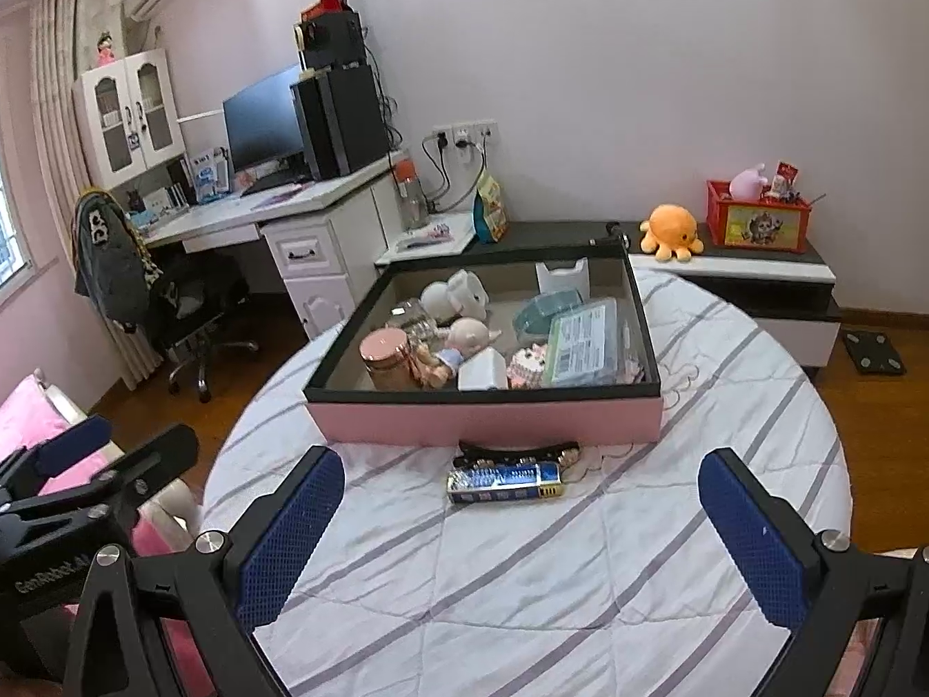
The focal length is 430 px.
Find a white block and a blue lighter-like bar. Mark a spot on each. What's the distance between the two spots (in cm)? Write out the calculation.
White block: at (483, 372), depth: about 34.2 cm
Blue lighter-like bar: at (506, 477), depth: about 28.2 cm
Offset across the image: about 7.1 cm
Depth offset = 34.2 - 28.2 = 6.0 cm
Distance = sqrt(offset across the image^2 + depth offset^2) = sqrt(7.1^2 + 6.0^2) = 9.3 cm
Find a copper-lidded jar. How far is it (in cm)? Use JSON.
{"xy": [385, 357], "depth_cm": 34.5}
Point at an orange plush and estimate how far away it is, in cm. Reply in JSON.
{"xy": [671, 230], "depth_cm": 115.4}
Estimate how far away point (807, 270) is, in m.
1.05
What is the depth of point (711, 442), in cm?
29.1
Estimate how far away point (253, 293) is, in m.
2.17
